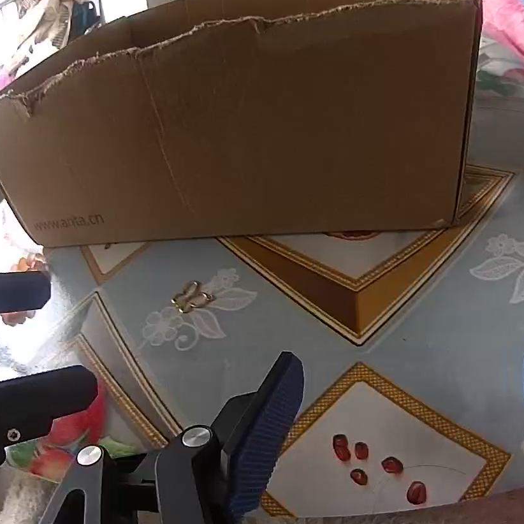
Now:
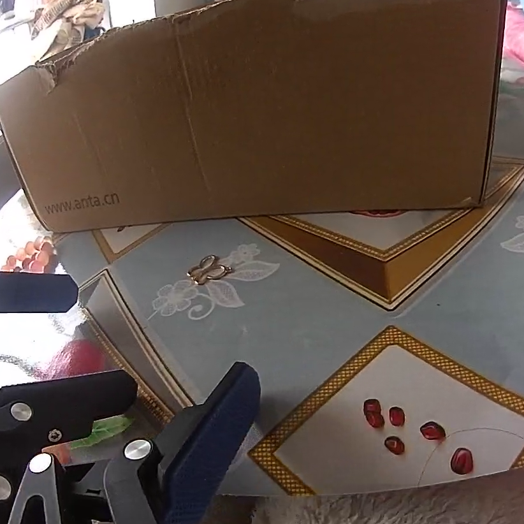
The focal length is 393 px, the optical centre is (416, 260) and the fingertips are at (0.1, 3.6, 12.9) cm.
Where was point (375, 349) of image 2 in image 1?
[344, 385]
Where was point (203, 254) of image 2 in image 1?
[186, 280]
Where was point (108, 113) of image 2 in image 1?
[84, 143]
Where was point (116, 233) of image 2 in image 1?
[104, 251]
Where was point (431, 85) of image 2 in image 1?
[403, 115]
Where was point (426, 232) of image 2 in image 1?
[397, 259]
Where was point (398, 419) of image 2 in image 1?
[362, 454]
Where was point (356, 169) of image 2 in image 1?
[330, 196]
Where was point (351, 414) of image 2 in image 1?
[322, 447]
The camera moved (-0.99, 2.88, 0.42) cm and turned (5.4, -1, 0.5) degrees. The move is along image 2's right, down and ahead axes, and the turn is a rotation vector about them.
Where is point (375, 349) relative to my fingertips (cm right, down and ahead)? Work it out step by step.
Match in image 1: (344, 385)
Lens distortion: small
Corrected for the turn = (344, 385) rotated by (-5.4, 1, -0.5) degrees = (350, 427)
Shift in y = 427 - 349 = 78 px
Pixels from centre = 427 - 260 = 167 px
Depth = (focal length × move down - pixels from centre × move ahead) / shift = (393 × 2.88 - 167 × 0.42) / 78 = (1131.84 - 70.14) / 78 = 1061.7 / 78 = 13.6 cm
Right of the camera = (x - centre x) × depth / focal length = (375 - 416) × 13.6 / 393 = -1.4 cm
Down from the camera = (y - centre y) × depth / focal length = (349 - 260) × 13.6 / 393 = 3.1 cm
From the fingertips = (right, down, depth) - fingertips = (-1.4, 3.1, 13.6) - (0.1, 3.6, 12.9) = (-1.5, -0.5, 0.7) cm
Would the fingertips close on that exact spot? maybe
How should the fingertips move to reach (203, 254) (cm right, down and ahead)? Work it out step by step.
Match in image 1: (186, 280)
Lens distortion: significant, but it mostly cancels in the depth
Corrected for the turn = (186, 280) rotated by (-5.4, 1, -0.5) degrees = (193, 319)
Shift in y = 319 - 254 = 65 px
Pixels from centre = 319 - 260 = 59 px
Depth = (focal length × move down - pixels from centre × move ahead) / shift = (393 × 2.88 - 59 × 0.42) / 65 = (1131.84 - 24.78) / 65 = 1107.06 / 65 = 17.0 cm
Right of the camera ≈ -10.2 cm
Down from the camera ≈ -0.3 cm
From the fingertips = (right, down, depth) - fingertips = (-10.2, -0.3, 17.0) - (0.1, 3.6, 12.9) = (-10.3, -3.9, 4.1) cm
Would the fingertips close on that exact spot? no
